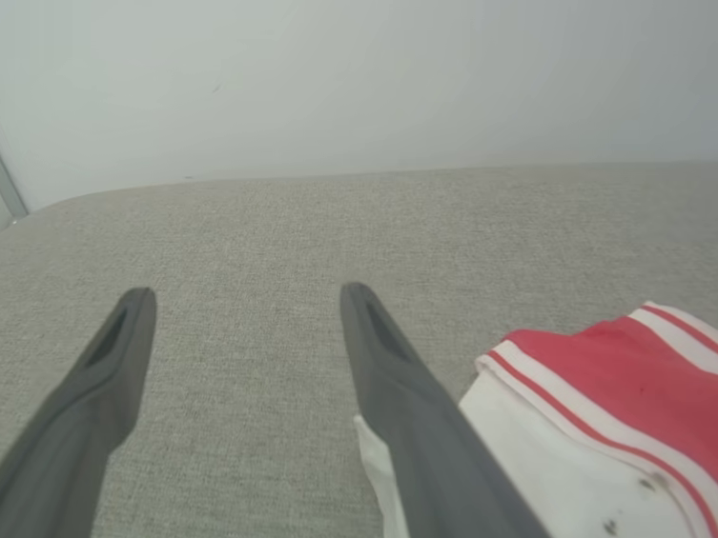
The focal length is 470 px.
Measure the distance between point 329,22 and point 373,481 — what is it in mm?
458

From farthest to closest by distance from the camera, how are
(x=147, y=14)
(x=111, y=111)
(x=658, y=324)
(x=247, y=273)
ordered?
(x=111, y=111) > (x=147, y=14) > (x=247, y=273) > (x=658, y=324)

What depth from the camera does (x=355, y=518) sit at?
16.1cm

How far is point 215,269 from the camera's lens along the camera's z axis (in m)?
0.278

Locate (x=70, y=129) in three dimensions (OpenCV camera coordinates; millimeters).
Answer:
(-376, -185, 552)

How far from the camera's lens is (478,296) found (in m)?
0.249

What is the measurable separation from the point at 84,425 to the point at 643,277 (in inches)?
10.40

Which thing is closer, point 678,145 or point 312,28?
point 312,28

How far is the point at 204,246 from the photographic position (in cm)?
30.4

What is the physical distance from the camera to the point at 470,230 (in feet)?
0.996

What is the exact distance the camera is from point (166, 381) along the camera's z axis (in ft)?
0.680

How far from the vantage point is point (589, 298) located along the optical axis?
9.61 inches

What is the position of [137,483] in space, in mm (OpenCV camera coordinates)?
(-85, 84, 169)

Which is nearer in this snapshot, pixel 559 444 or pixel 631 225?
pixel 559 444

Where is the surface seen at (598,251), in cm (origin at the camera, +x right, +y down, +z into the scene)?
(12.7, -0.9, 27.7)

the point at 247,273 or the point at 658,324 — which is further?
the point at 247,273

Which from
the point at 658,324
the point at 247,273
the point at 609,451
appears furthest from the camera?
the point at 247,273

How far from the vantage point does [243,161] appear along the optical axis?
1.889 feet

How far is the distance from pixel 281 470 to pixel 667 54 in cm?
54.4

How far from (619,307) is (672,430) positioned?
85 millimetres

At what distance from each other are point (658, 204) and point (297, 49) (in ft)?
1.194

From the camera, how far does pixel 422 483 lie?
0.069m

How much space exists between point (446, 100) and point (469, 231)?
28.0 centimetres
